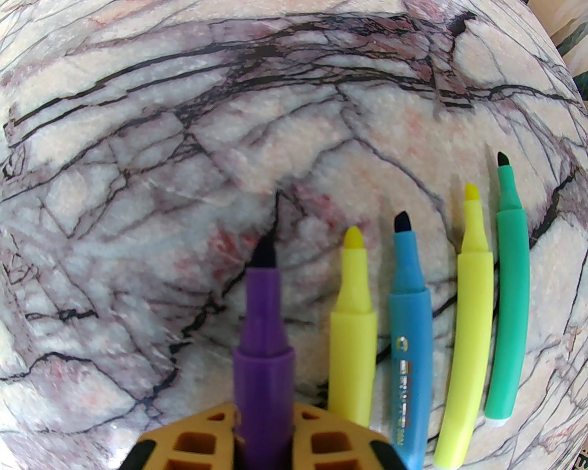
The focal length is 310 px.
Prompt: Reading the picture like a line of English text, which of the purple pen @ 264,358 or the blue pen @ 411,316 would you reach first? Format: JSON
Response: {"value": "the purple pen"}

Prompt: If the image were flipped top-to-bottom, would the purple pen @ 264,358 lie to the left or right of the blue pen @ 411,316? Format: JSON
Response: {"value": "left"}

